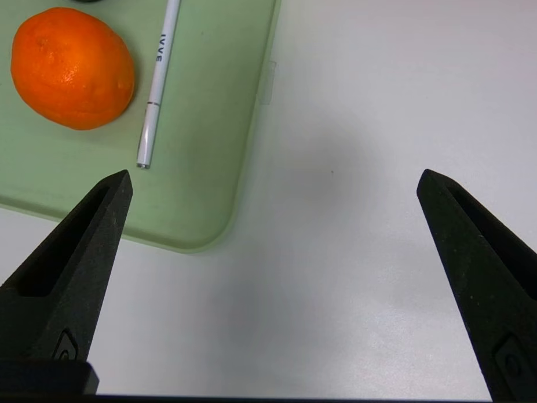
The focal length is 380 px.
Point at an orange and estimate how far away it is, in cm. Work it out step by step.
Pixel: (72, 60)
Opposite edges: (50, 119), (94, 17)
Span in the image = sqrt((94 - 50)**2 + (119 - 17)**2) = 111 px
True span ~ 6.9 cm
Distance = focal length * true span / span in the image = 380 * 6.9 / 111 = 23.6 cm
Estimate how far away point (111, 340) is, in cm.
27.5
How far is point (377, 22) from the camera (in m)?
0.250
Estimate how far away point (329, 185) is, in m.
0.249
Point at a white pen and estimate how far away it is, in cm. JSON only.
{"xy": [157, 95], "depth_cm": 27.0}
